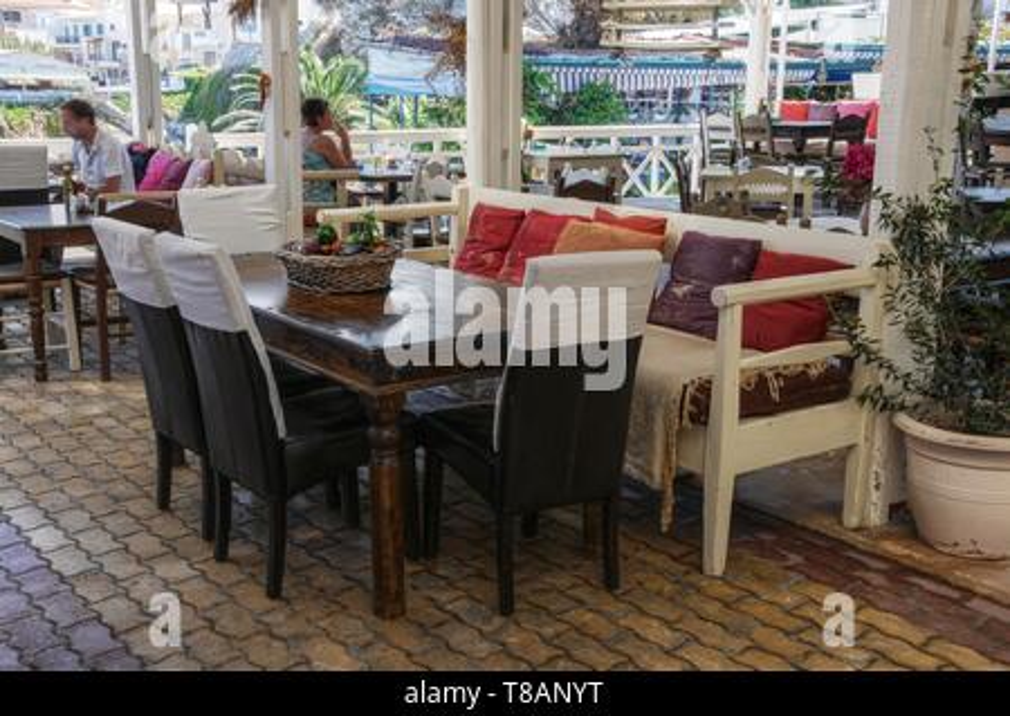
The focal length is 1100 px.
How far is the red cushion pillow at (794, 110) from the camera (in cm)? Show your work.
Endpoints: (779, 110), (809, 110)
Actual size ~ 33.7 cm
Apparent size = 809 - 779 = 30 px
Distance = focal length * actual size / apparent size = 1100 * 33.7 / 30 = 1235.7 cm
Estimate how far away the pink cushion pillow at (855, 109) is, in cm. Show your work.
Endpoints: (836, 108), (871, 108)
Actual size ~ 37.4 cm
Apparent size = 871 - 836 = 35 px
Distance = focal length * actual size / apparent size = 1100 * 37.4 / 35 = 1175.4 cm
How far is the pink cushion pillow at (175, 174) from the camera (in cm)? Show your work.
Endpoints: (180, 158), (166, 191)
Actual size ~ 23.2 cm
Apparent size = sqrt((180 - 166)**2 + (191 - 158)**2) = 36 px
Distance = focal length * actual size / apparent size = 1100 * 23.2 / 36 = 708.9 cm
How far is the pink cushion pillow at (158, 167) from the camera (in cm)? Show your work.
Endpoints: (167, 149), (147, 191)
Actual size ~ 30.7 cm
Apparent size = sqrt((167 - 147)**2 + (191 - 149)**2) = 47 px
Distance = focal length * actual size / apparent size = 1100 * 30.7 / 47 = 718.5 cm
